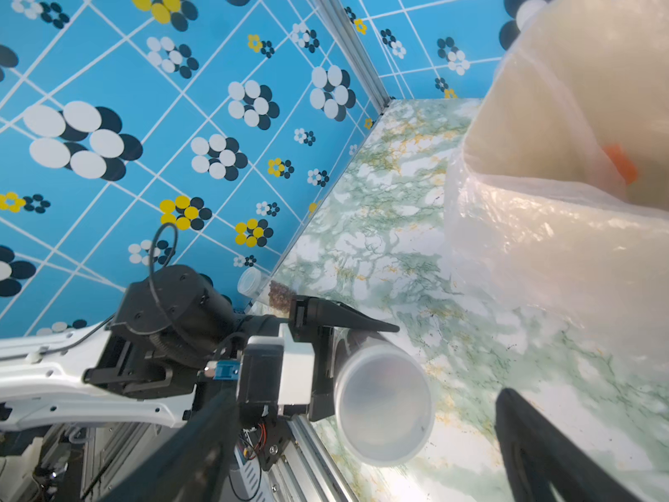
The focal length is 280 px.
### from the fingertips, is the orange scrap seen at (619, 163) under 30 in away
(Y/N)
Y

